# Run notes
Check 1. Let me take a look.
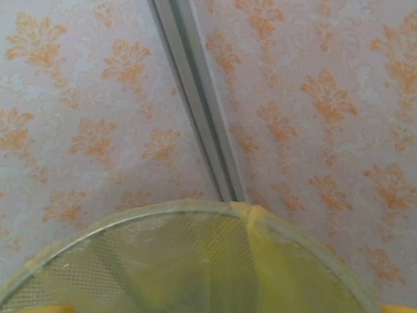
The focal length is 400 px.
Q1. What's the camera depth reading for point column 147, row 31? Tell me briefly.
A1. Approximately 444mm.

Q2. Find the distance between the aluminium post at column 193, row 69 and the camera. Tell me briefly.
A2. About 462mm from the camera.

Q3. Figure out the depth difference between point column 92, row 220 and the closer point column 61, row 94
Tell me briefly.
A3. 98mm.

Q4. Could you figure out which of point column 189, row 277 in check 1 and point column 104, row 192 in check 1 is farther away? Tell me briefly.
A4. Point column 104, row 192 in check 1 sits farther back.

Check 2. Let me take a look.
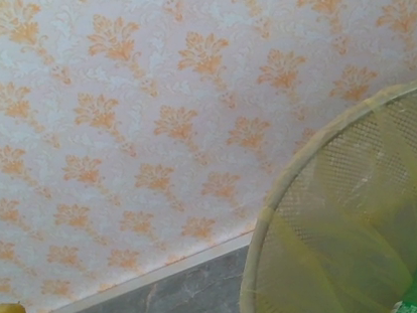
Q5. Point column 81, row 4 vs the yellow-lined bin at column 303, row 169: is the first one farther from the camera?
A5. yes

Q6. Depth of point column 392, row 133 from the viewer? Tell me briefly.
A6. About 267mm from the camera.

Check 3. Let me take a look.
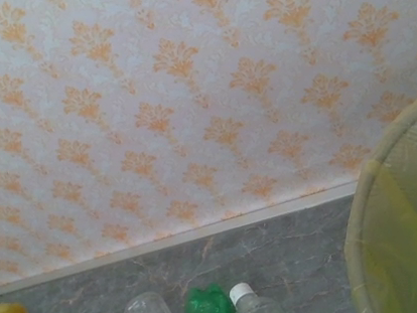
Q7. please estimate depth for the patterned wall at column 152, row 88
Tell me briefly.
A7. 501mm.

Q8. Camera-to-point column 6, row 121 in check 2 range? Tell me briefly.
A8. Approximately 472mm.

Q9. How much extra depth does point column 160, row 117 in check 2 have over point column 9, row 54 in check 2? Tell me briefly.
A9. 63mm.

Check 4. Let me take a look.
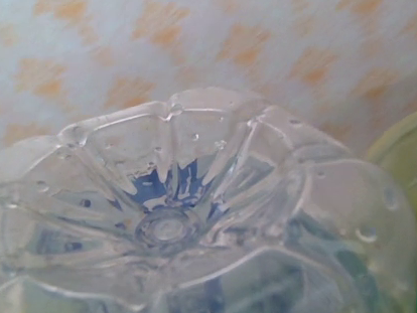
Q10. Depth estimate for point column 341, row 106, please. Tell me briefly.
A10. Roughly 521mm.

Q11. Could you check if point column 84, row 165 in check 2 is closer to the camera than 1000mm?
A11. yes

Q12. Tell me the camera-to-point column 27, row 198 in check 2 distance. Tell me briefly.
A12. That's 552mm.

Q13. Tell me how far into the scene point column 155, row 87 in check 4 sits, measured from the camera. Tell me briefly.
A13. The depth is 465mm.

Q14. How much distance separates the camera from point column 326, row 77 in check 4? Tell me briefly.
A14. That's 488mm.

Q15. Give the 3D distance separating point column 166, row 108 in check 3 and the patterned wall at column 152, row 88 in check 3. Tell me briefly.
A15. roughly 33mm

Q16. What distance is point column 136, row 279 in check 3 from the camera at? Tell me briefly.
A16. About 667mm.

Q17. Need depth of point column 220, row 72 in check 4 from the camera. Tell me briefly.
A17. Close to 463mm.

